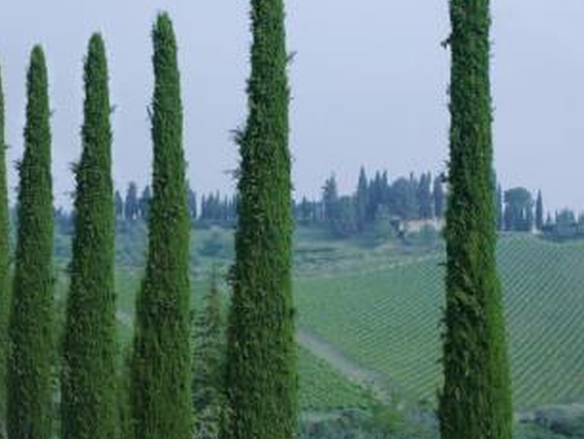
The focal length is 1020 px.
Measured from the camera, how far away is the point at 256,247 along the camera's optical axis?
15349 mm

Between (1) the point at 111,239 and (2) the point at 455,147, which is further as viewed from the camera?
(1) the point at 111,239

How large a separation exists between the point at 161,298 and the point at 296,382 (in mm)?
3753

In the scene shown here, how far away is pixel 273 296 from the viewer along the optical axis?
15.2 m

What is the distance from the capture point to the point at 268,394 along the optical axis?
48.9ft

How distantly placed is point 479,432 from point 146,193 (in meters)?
10.00

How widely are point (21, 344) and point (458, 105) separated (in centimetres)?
1467

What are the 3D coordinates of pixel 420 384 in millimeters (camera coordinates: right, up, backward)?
(9852, -12631, -77705)

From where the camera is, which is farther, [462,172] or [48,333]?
[48,333]

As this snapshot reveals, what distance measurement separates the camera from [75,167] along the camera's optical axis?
22196mm

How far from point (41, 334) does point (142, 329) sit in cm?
681

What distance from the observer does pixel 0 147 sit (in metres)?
29.3

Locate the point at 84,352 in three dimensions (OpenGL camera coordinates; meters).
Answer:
(-4.22, -2.71, -20.77)

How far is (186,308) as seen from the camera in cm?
1818

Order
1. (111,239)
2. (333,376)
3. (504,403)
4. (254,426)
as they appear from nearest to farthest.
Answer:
(504,403)
(254,426)
(111,239)
(333,376)

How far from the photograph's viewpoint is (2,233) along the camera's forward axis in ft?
95.9

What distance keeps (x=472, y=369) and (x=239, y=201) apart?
5.30m

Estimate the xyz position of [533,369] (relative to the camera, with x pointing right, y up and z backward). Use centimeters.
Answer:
(1882, -1168, -7921)

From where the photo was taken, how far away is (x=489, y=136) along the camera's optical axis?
12570 mm

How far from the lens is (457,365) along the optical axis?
39.3 feet

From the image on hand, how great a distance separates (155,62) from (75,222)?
430cm

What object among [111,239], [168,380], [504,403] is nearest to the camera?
[504,403]

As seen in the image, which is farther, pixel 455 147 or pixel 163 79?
pixel 163 79
